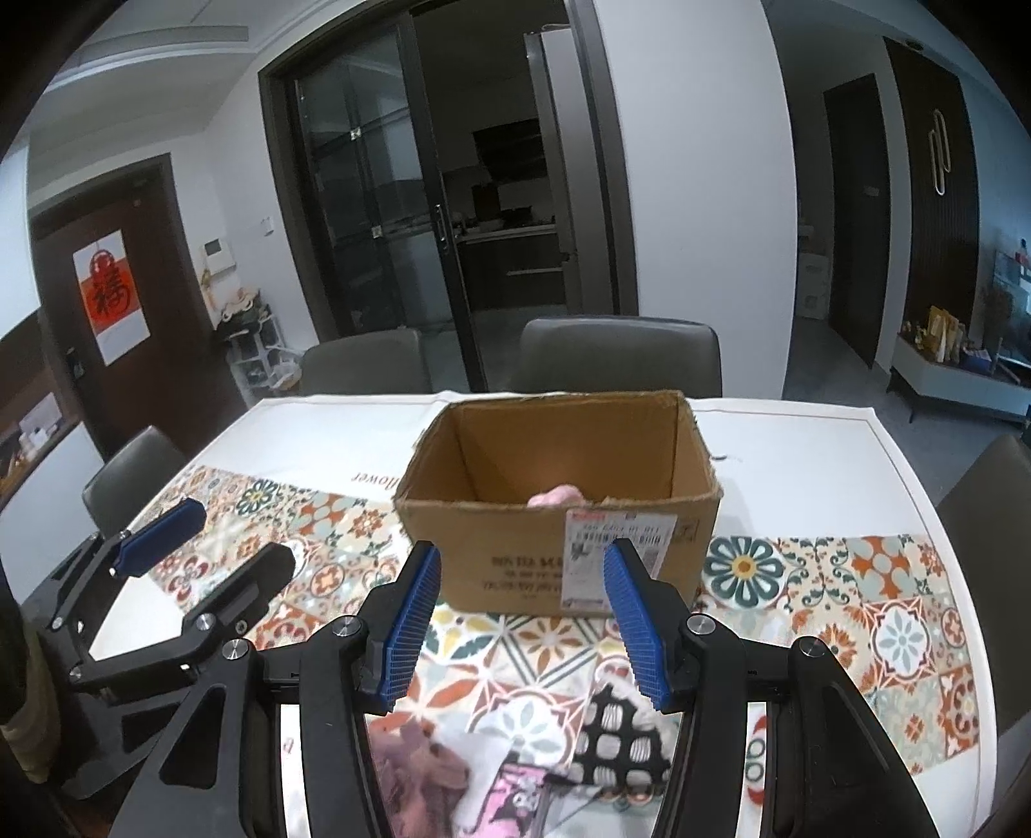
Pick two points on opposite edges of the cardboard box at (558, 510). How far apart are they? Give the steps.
Actual size ≈ 19.9 cm
Edges: (555, 395), (562, 615)
Size in the image = sqrt((562 - 555)^2 + (615 - 395)^2) = 220 px
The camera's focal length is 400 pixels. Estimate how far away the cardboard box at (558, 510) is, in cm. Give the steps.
Distance from the camera = focal length * actual size / size in the image = 400 * 19.9 / 220 = 36.2 cm
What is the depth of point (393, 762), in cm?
21.2
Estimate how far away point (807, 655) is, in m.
0.062
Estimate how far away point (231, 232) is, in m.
1.535
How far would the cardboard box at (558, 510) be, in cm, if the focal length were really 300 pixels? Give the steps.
Distance from the camera = focal length * actual size / size in the image = 300 * 19.9 / 220 = 27.1 cm
